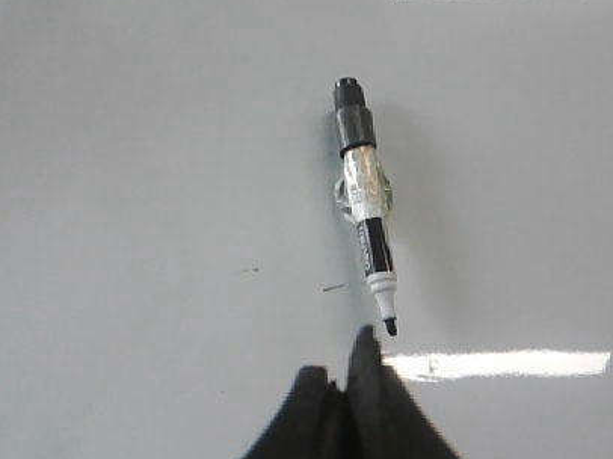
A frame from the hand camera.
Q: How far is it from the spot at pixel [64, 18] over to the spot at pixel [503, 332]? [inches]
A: 11.7in or so.
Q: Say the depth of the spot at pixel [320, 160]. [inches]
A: Roughly 16.0in from the viewpoint.
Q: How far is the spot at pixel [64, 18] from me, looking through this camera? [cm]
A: Looks like 42.9cm.
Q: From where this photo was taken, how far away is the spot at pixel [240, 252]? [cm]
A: Roughly 39.2cm.
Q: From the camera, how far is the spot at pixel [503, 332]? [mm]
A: About 378mm from the camera.
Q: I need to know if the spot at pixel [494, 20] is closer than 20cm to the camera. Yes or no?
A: No.
